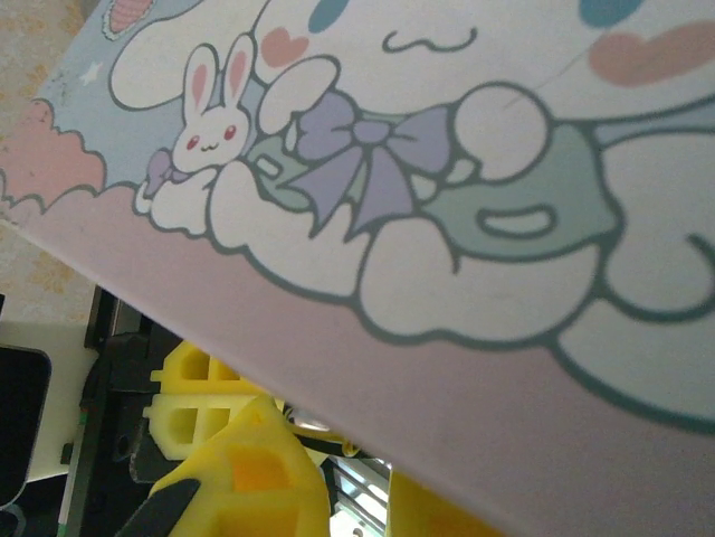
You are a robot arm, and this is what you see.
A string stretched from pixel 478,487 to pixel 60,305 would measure 66.6 cm.
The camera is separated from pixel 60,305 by 57.4 cm.
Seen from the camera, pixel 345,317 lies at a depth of 6.5 cm.
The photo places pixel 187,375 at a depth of 13.8 cm.
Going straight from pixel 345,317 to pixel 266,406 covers 3.5 cm.
